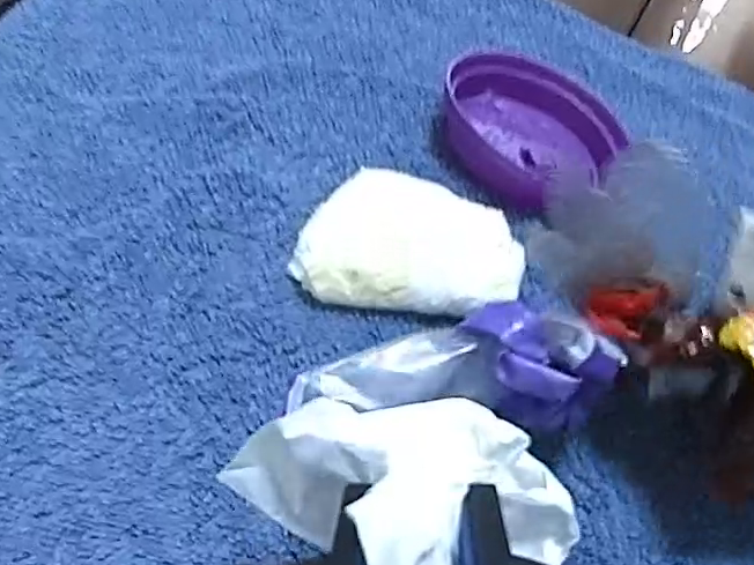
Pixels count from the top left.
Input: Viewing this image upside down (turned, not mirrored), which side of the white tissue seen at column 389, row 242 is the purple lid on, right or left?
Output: left
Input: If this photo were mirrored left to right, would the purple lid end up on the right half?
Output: no
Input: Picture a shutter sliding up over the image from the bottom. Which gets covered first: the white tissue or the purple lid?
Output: the white tissue
